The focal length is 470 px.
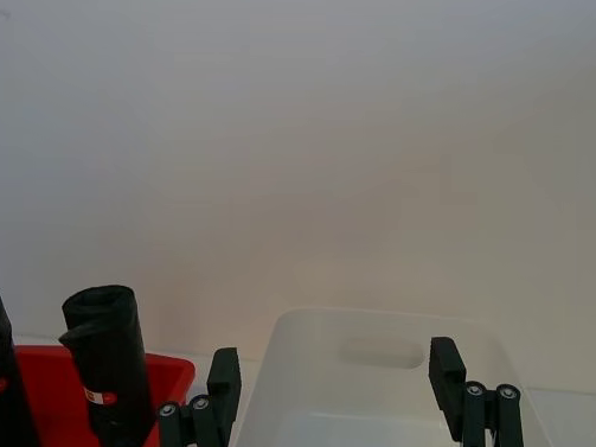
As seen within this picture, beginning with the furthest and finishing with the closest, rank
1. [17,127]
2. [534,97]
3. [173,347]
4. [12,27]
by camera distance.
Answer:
[173,347] > [17,127] > [12,27] > [534,97]

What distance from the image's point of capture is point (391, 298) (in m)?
0.47

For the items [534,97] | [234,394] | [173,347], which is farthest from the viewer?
[173,347]

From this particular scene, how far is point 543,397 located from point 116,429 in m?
0.41

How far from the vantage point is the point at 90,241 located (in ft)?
1.63

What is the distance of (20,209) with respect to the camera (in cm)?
49.4

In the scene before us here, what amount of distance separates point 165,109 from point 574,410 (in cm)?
49.9

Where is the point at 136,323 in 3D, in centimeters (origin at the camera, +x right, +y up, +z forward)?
(-11.7, -7.3, 34.9)

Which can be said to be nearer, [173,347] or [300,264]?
[300,264]

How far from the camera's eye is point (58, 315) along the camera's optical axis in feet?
1.79

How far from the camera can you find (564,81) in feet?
1.20

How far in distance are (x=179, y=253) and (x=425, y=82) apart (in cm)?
29.3

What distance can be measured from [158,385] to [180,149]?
21.4 cm

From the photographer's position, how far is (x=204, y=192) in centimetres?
45.7

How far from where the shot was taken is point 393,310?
1.569 ft

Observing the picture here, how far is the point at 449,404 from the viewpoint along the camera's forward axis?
0.14 metres

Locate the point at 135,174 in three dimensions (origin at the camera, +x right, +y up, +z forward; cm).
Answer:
(-15.7, 4.7, 46.0)

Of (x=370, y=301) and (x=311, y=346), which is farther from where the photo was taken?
(x=370, y=301)

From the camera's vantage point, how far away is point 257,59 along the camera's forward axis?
40.0 cm

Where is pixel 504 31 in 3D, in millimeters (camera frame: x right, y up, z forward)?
(165, 154, 359)

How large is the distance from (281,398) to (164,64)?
12.33 inches

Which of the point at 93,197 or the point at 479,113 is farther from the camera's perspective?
the point at 93,197

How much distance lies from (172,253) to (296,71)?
225 mm
